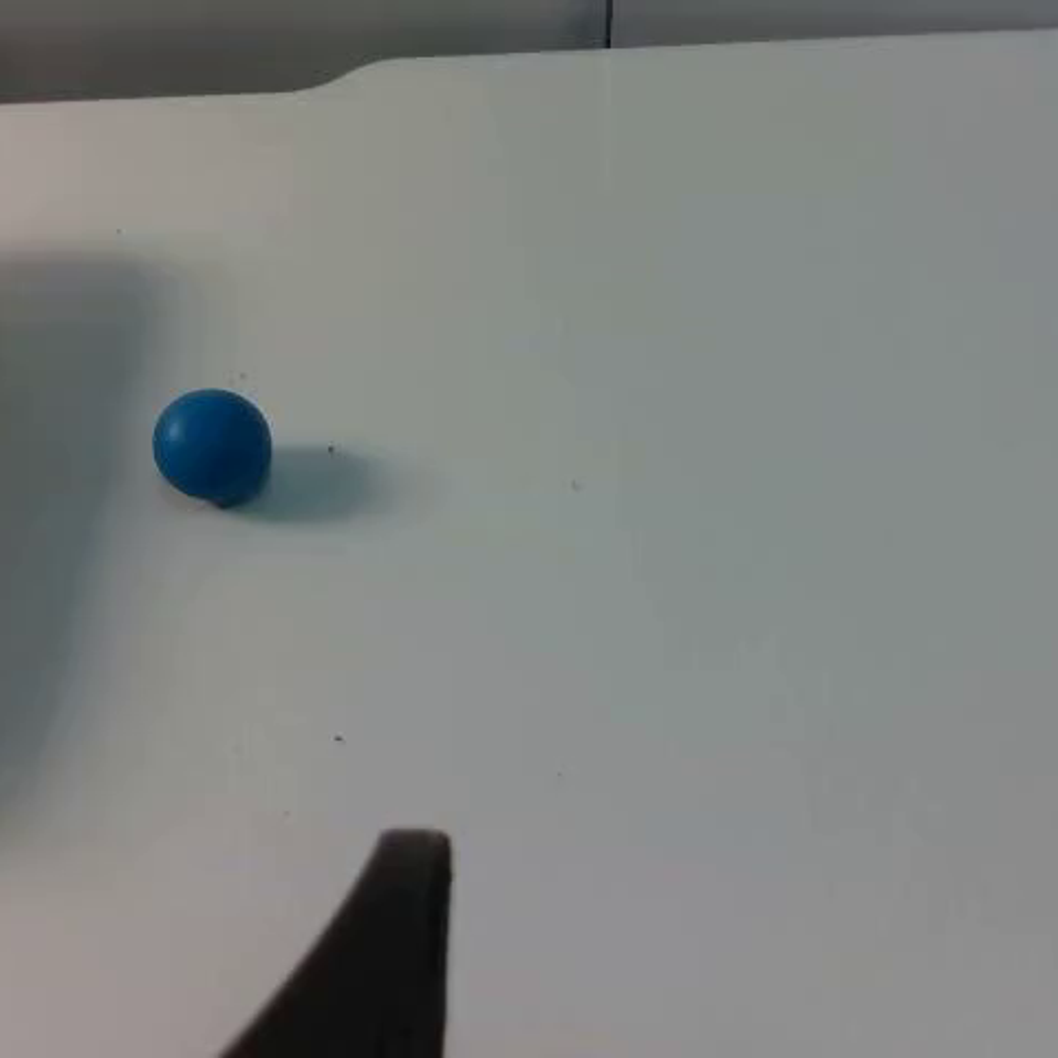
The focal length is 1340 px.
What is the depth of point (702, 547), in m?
0.499
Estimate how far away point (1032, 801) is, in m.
0.423
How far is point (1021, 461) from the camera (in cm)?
52.4
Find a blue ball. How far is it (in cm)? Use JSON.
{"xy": [212, 435], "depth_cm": 48.9}
